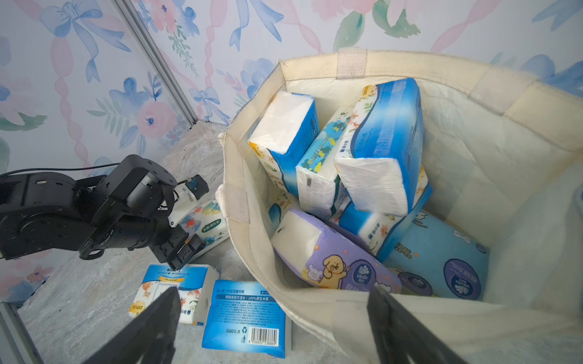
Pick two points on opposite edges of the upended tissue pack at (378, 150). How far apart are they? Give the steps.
Actual size ≈ 15.7 cm
Endpoints: (370, 211), (389, 82)
Apparent size = √((389 − 370)² + (211 − 82)²) = 130 px
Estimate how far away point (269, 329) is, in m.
0.311
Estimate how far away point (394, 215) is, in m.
0.247
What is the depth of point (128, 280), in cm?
48.1
